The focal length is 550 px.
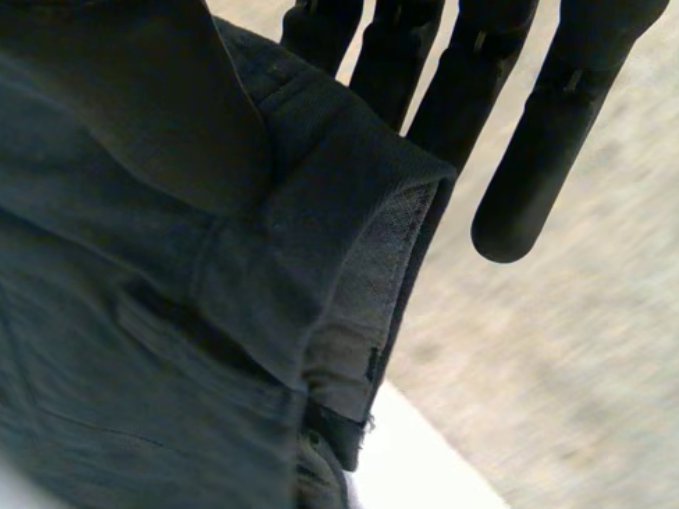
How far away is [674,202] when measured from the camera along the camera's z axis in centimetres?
61.1

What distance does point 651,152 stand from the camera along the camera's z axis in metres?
0.619

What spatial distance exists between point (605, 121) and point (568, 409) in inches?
13.47

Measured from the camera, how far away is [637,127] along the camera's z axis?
0.625 metres

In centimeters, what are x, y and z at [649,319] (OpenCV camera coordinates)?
(35.0, 7.3, 62.0)

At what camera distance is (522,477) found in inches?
26.39

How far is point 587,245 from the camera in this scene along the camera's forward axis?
2.113ft

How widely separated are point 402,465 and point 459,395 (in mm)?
152

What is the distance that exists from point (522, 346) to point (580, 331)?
6.9 centimetres

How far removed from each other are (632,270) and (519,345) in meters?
0.155

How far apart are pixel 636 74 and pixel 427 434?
0.496 m

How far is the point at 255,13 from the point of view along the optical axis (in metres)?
0.810

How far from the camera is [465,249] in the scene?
0.695 metres

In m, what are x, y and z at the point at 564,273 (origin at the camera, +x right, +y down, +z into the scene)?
(0.268, 0.022, 0.654)

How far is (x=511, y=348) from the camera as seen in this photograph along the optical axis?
67.5 centimetres

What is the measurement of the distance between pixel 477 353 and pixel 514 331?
0.053 metres

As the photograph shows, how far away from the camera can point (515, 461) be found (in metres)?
0.673

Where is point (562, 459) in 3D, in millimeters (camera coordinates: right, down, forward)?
(265, 244, 654)
